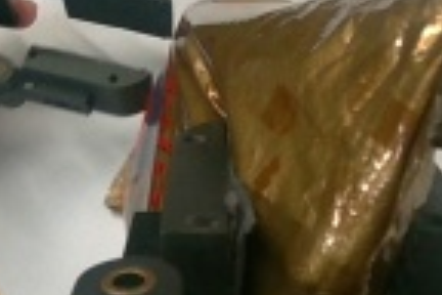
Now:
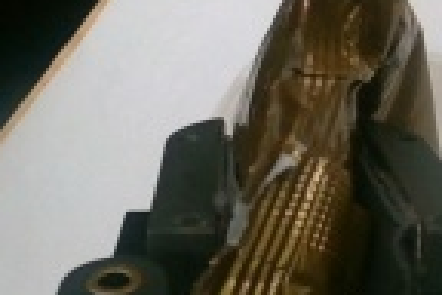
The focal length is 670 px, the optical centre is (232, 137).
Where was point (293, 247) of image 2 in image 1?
moved
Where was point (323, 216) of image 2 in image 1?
moved
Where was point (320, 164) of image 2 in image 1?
moved
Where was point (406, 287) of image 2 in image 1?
on the gripper
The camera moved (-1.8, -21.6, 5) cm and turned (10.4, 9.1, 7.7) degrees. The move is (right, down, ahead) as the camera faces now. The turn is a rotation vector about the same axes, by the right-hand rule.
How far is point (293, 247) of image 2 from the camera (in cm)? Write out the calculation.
Same point in image 1: it moved, so can't triangulate
Depth by eye: about 7.9 cm
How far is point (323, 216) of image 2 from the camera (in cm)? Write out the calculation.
Same point in image 1: it moved, so can't triangulate
Depth by eye: about 8.1 cm
